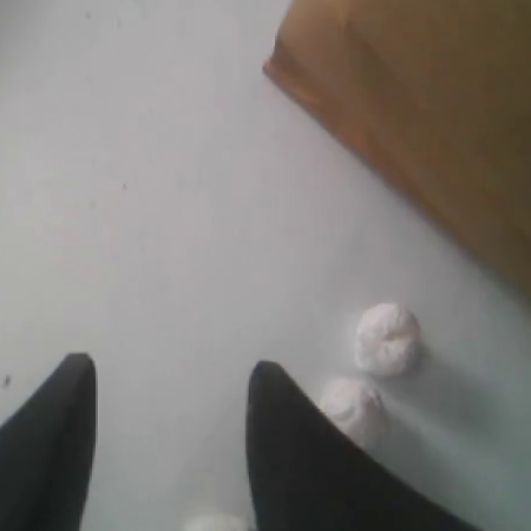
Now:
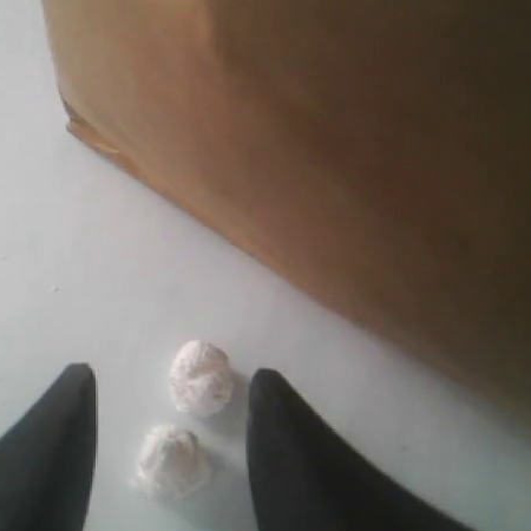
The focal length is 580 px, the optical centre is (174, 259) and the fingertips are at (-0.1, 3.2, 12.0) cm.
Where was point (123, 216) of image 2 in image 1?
[313, 169]
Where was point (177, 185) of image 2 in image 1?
[382, 143]
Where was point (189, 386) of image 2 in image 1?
[383, 347]
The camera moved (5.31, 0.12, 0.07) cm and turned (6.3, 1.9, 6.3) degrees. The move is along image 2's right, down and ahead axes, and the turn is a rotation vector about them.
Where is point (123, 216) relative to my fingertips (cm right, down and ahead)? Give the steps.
Same point in image 1: (313, 169)
Lens distortion: small
Without the rotation = (313, 169) rotated by (-6.3, -1.9, -6.3) degrees = (284, 220)
Shift in x = 284 − 123 = 161 px
Pixels from centre = 284 − 174 = 110 px
Depth = (focal length × move right − pixels from centre × move ahead) / shift = (580 × 5.31 − 110 × 0.07) / 161 = (3079.8 − 7.7) / 161 = 3072.1 / 161 = 19.1 cm
Right of the camera = (x − centre x) × depth / focal length = (123 − 174) × 19.1 / 580 = -1.7 cm
Down from the camera = (y − centre y) × depth / focal length = (216 − 259) × 19.1 / 580 = -1.4 cm
From the fingertips = (right, down, depth) − fingertips = (-1.7, -1.4, 19.1) − (-0.1, 3.2, 12.0) = (-1.6, -4.6, 7.1) cm
Between the fingers? no
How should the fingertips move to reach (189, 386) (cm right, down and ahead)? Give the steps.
Same point in image 1: (383, 347)
Lens distortion: small
Without the rotation = (383, 347) rotated by (-6.3, -1.9, -6.3) degrees = (378, 389)
Shift in x = 378 − 189 = 189 px
Pixels from centre = 378 − 174 = 204 px
Depth = (focal length × move right − pixels from centre × move ahead) / shift = (580 × 5.31 − 204 × 0.07) / 189 = (3079.8 − 14.28) / 189 = 3065.52 / 189 = 16.2 cm
Right of the camera = (x − centre x) × depth / focal length = (189 − 174) × 16.2 / 580 = 0.4 cm
Down from the camera = (y − centre y) × depth / focal length = (386 − 259) × 16.2 / 580 = 3.5 cm
From the fingertips = (right, down, depth) − fingertips = (0.4, 3.5, 16.2) − (-0.1, 3.2, 12.0) = (0.5, 0.3, 4.2) cm
Between the fingers? no
